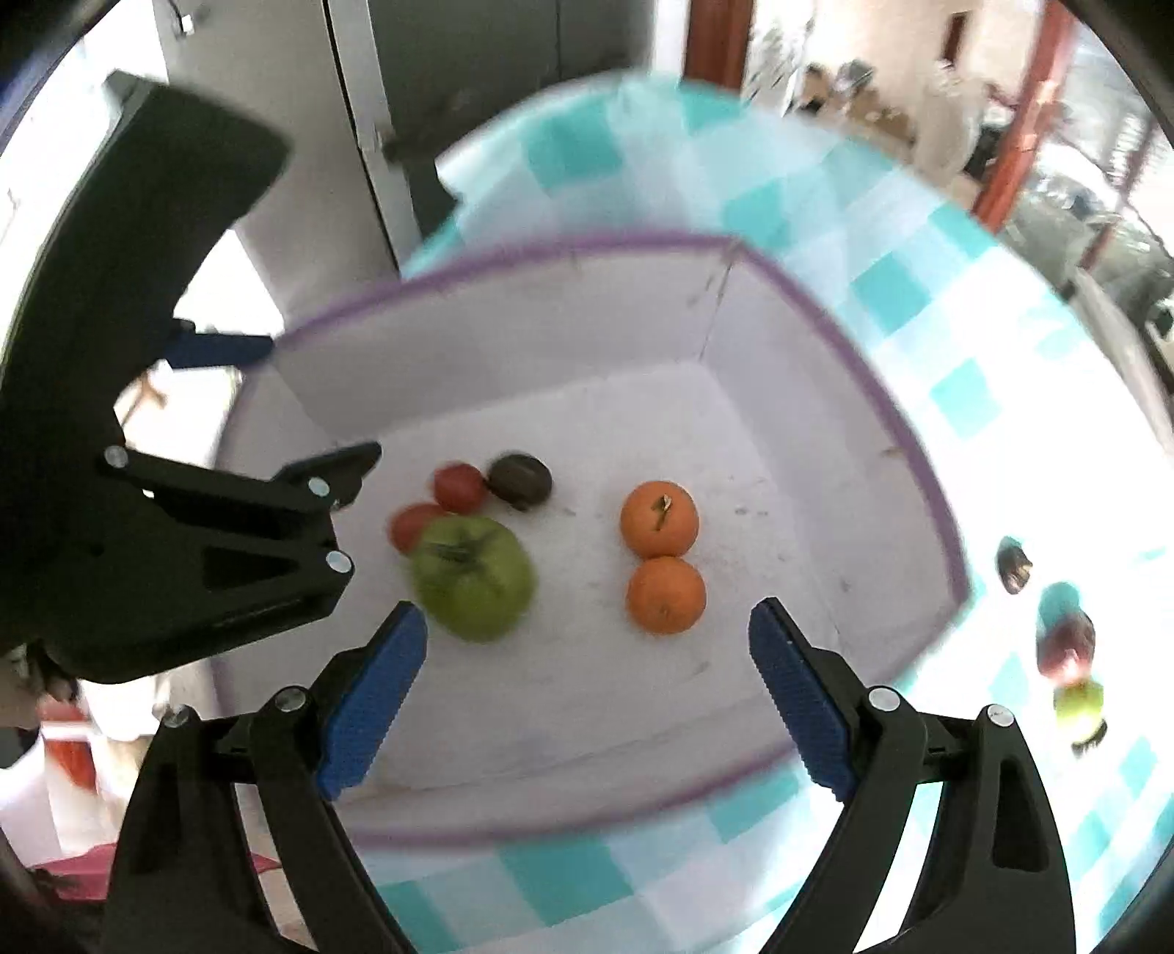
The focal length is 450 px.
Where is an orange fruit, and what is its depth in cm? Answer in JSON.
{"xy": [666, 591], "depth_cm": 25.0}
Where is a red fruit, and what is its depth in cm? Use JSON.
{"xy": [458, 485], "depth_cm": 27.7}
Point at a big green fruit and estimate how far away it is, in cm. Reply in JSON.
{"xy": [470, 568], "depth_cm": 23.1}
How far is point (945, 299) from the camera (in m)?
0.28
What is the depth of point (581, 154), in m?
0.22
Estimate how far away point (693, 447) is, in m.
0.33
